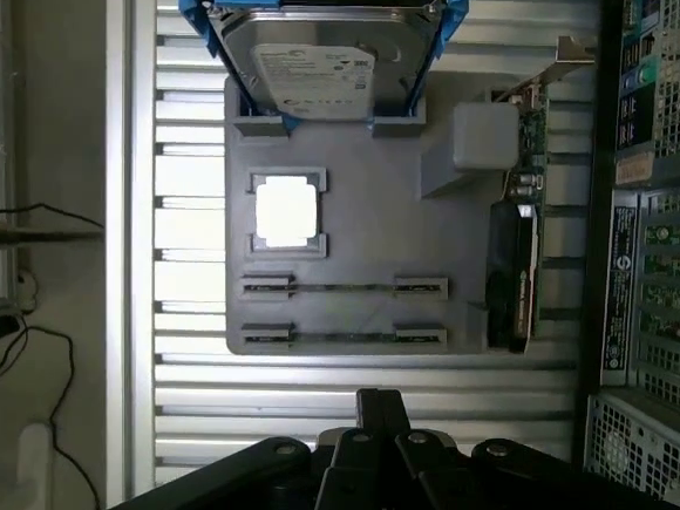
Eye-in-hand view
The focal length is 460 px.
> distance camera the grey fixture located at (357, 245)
33.9 cm
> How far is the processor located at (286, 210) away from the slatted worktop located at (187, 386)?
15.9 cm
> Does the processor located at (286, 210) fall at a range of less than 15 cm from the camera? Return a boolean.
false
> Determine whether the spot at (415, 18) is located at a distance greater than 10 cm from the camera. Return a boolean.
true
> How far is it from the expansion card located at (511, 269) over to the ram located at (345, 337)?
13.1 cm
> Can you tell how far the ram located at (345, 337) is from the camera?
34.2 cm
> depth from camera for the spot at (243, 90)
28.2 cm
